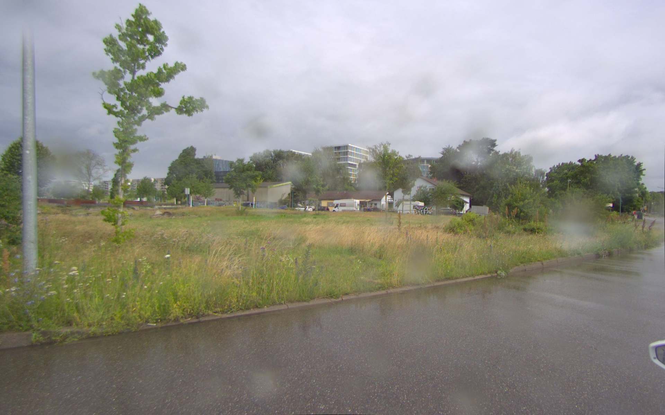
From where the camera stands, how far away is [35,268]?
4718mm

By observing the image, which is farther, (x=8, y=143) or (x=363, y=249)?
(x=8, y=143)

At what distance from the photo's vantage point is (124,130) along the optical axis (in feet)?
23.9

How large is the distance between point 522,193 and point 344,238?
15.6 m

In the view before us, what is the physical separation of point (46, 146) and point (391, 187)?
187ft

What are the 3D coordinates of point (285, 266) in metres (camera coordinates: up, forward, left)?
(-0.98, 6.19, 0.89)

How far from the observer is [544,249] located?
10.3 meters

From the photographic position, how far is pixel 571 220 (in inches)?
676

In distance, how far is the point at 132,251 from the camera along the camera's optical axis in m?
6.61

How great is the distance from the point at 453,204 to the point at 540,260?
2331 inches

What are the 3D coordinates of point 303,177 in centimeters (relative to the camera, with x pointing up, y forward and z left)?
(429, 4713, 430)

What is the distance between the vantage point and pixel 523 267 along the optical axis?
9.25 m

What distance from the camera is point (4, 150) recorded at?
35.7 meters

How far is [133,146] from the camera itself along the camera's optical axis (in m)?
7.66

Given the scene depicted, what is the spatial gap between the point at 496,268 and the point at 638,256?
16.8 meters

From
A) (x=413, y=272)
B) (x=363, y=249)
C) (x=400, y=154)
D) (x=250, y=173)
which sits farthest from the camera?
(x=250, y=173)

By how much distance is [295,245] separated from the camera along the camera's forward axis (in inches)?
430

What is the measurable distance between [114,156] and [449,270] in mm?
7646

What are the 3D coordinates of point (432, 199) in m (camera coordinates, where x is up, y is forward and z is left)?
(2.04, 65.75, -18.78)

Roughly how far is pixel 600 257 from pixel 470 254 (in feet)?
26.3

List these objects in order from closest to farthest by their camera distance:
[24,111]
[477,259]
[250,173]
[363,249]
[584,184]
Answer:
[24,111]
[477,259]
[363,249]
[250,173]
[584,184]

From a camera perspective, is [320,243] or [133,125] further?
[320,243]

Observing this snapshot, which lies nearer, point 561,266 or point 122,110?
point 122,110
